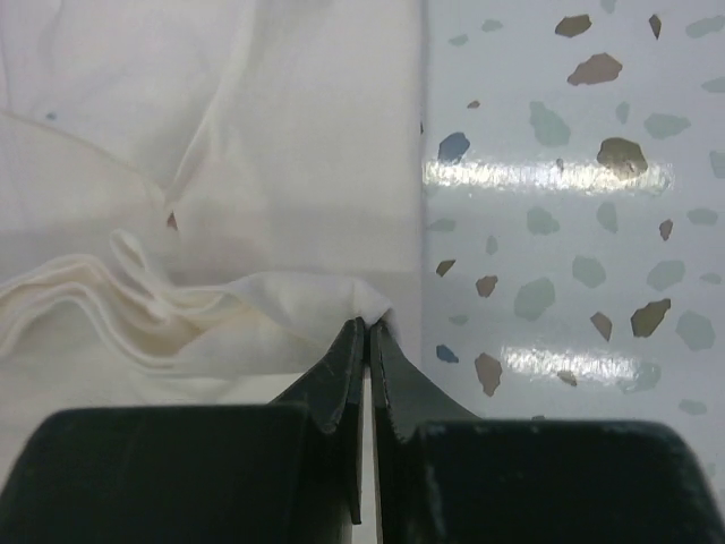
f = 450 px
<question>Would the spot at [569, 472] be more than 57mm from the camera in this shot? True or false?</question>
<answer>false</answer>
<question>What distance is the spot at [100, 351] from the camera at? I need it in millimeters. Roughly is fine.</question>
<answer>207</answer>
<question>Can you tell how far the spot at [393, 151] is from the camera? I need it in millimeters. Roughly is fine.</question>
<answer>198</answer>
